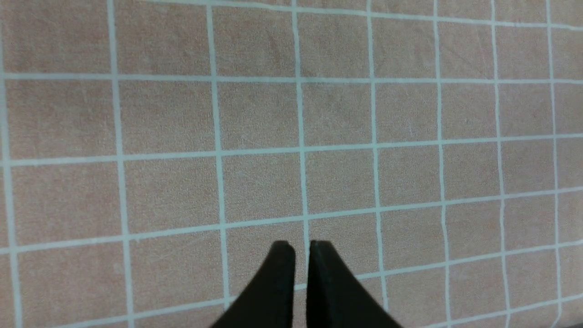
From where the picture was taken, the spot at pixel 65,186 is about 19.8 cm away.
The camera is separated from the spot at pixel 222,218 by 22.4 cm.
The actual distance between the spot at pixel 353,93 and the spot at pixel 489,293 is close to 16.8 cm.
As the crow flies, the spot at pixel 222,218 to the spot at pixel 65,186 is 7.7 cm.
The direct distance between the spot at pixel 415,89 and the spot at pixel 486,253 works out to 12.3 cm.
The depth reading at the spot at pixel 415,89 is 26.1 cm.
